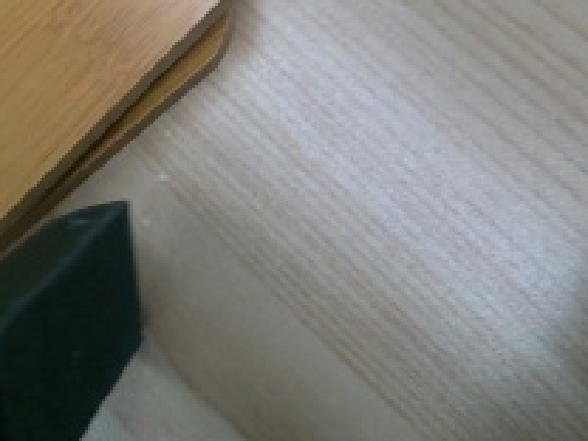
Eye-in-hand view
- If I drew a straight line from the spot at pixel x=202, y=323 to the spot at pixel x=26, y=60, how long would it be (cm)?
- about 5.2 centimeters
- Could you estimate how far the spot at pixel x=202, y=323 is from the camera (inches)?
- about 4.0 inches
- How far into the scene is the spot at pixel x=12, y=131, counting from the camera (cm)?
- about 10.1 centimeters
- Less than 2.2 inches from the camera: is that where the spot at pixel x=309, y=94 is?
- no
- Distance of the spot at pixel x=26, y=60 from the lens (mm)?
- about 104 millimeters
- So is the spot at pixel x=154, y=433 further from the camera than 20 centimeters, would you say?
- no
